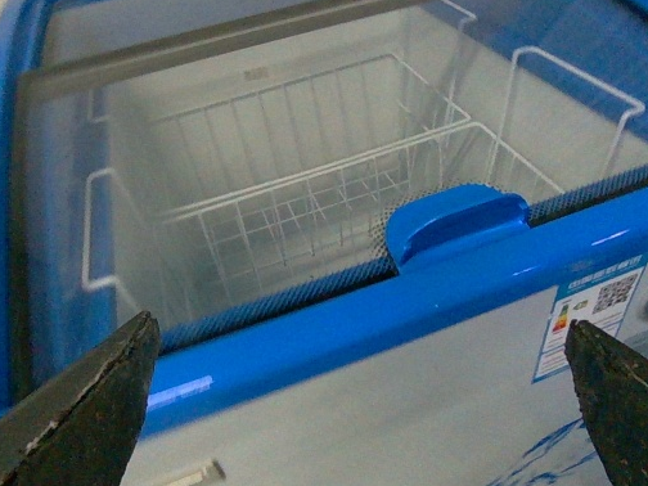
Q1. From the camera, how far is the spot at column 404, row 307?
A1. 0.235 m

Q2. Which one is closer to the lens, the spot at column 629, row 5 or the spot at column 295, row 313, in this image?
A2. the spot at column 295, row 313

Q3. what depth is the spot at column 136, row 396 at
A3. 0.090 m

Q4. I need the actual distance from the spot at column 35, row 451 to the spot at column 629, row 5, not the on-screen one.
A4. 0.491 m

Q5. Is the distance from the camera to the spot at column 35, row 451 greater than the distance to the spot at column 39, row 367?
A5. no

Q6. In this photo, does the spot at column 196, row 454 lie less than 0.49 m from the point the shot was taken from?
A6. yes

